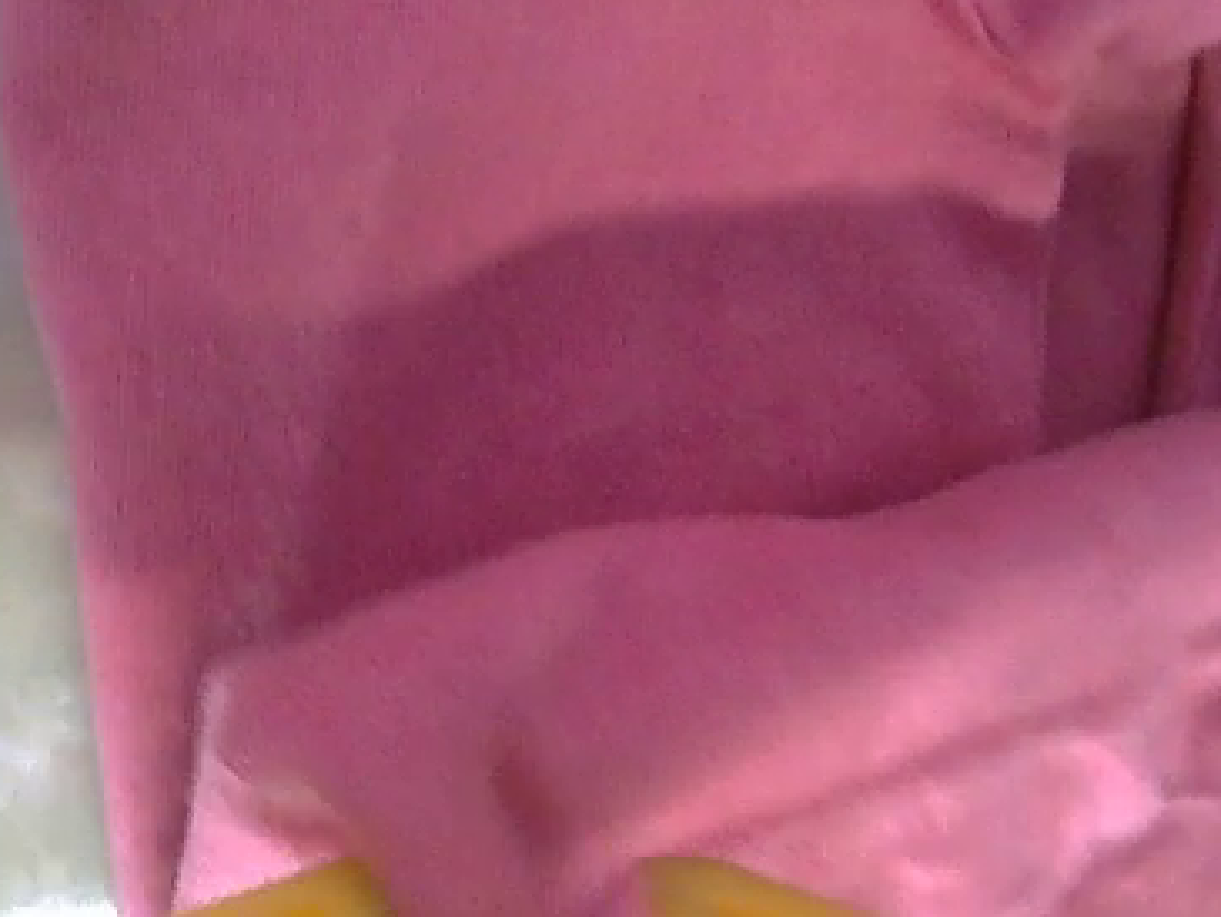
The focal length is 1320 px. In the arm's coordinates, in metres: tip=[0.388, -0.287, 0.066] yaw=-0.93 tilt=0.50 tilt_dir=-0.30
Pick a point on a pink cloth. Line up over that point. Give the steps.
Pink cloth: pixel (797, 209)
Where the gripper would land: (520, 838)
Offset right in the picture ≈ 0.047 m
Offset up in the picture ≈ 0.042 m
Picture right, in the arm's axes = (cos(yaw), sin(yaw)) = (cos(-0.93), sin(-0.93)) = (0.598, -0.802)
Picture up, in the arm's axes = (-sin(yaw), cos(yaw)) = (0.802, 0.598)
Move = offset right * picture right + offset up * picture up = 0.047 * (0.598, -0.802) + 0.042 * (0.802, 0.598) = (0.062, -0.013) m
New position = tip + move = (0.388, -0.287) + (0.062, -0.013) = (0.450, -0.300) m
Distance to move = sqrt(0.062^2 + (-0.013)^2) = 0.063 m
Lined up already (within 0.02 m)? 0.063 >= 0.02, so no
